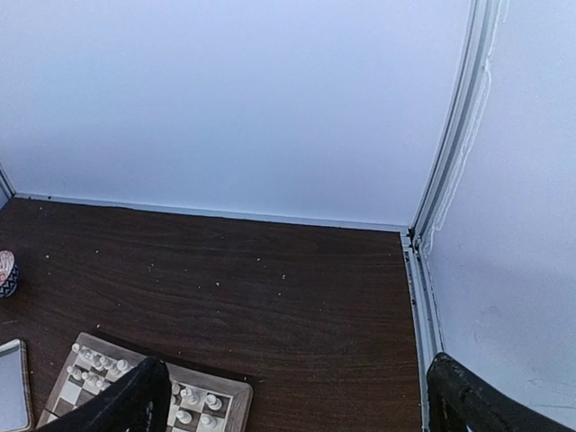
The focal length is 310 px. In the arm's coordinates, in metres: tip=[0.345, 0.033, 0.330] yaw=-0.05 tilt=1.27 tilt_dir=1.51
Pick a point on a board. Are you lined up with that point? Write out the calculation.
Board: at (70, 391)
Where the gripper would land, going straight down: below the image
Offset right in the image ≈ -0.313 m
Offset up in the image ≈ 0.030 m
Image right, in the arm's axes = (cos(yaw), sin(yaw)) = (cos(-0.05), sin(-0.05)) = (0.999, -0.050)
Image up, in the arm's axes = (-sin(yaw), cos(yaw)) = (0.050, 0.999)
Move = offset right * image right + offset up * image up = -0.313 * (0.999, -0.050) + 0.030 * (0.050, 0.999) = (-0.311, 0.046) m
Target = tip + move = (0.345, 0.033) + (-0.311, 0.046) = (0.034, 0.079) m
Length of the move = sqrt((-0.311)^2 + 0.046^2) = 0.314 m
Lined up (within 0.02 m)? 0.314 >= 0.02, so no
